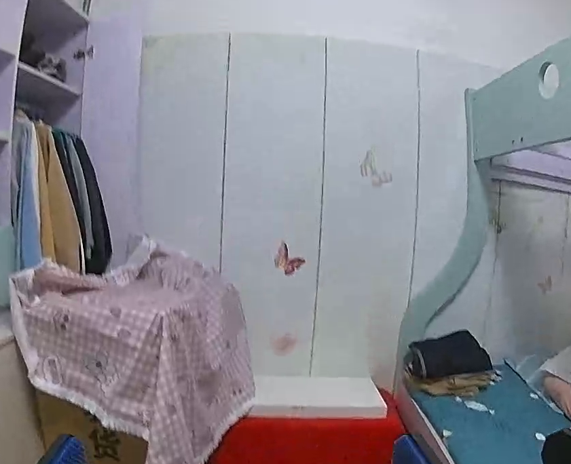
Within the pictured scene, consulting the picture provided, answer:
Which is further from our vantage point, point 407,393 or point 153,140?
point 153,140

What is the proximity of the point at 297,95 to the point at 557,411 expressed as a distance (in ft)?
5.332

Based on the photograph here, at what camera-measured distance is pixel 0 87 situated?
1.095m

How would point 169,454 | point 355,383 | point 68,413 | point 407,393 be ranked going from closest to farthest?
point 169,454 < point 68,413 < point 407,393 < point 355,383

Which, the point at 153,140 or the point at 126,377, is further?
the point at 153,140

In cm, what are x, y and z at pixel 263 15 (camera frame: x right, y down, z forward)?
(-7.3, -98.4, 171.6)

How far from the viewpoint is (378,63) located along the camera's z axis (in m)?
1.710

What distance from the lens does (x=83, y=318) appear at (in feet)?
3.160

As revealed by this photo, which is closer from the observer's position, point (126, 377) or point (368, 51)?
point (126, 377)

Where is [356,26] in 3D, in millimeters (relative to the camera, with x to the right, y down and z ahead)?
(332, -940, 1719)

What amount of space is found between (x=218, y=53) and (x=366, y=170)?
797mm

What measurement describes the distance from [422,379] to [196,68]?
156.9cm

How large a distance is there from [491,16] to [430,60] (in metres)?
0.497

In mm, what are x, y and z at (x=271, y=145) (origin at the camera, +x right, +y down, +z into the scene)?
(-53, -360, 1716)

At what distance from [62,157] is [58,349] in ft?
2.331

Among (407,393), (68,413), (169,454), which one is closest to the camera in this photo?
(169,454)

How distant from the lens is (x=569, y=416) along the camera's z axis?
1.187 m

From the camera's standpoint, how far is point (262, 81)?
1.710 m

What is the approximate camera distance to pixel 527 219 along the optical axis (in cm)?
171.2

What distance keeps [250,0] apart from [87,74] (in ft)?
2.559

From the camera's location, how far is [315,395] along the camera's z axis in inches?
60.29

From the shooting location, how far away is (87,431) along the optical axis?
99.0 centimetres

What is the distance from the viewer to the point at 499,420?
1.218 metres
